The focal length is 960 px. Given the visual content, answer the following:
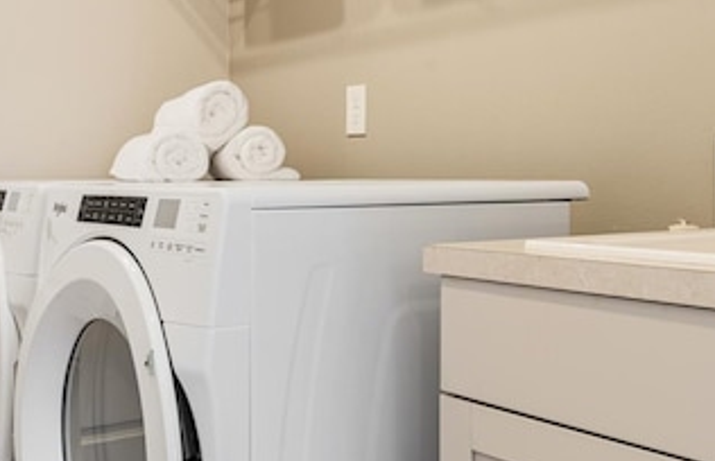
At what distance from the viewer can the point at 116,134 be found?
8.42 feet

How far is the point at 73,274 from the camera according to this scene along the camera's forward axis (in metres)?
1.42

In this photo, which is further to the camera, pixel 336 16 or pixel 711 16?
pixel 336 16

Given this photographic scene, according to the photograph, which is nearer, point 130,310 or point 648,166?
point 130,310

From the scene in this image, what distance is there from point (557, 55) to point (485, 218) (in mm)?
461

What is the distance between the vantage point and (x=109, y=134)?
255 centimetres

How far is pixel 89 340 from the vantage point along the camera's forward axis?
1531mm

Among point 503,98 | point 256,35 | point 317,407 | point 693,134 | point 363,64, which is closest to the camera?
point 317,407

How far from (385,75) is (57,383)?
3.38 feet

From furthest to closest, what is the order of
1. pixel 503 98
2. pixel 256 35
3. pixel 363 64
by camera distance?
pixel 256 35
pixel 363 64
pixel 503 98

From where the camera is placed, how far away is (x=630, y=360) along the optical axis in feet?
3.12

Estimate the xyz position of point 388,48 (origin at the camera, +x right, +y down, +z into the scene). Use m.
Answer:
(0.07, -0.42, 2.18)

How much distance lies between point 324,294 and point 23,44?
4.90 feet

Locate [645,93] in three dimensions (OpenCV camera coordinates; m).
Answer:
(0.49, -0.23, 1.62)

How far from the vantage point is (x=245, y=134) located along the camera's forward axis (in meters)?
1.96

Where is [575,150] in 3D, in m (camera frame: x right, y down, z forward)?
(0.40, -0.15, 1.74)

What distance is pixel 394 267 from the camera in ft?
4.48

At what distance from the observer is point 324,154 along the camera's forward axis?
2.41m

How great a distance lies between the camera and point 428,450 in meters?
1.43

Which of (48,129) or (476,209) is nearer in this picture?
(476,209)

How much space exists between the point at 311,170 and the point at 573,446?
5.07 ft

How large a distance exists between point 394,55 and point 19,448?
1149 millimetres

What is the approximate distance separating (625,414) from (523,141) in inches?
37.9
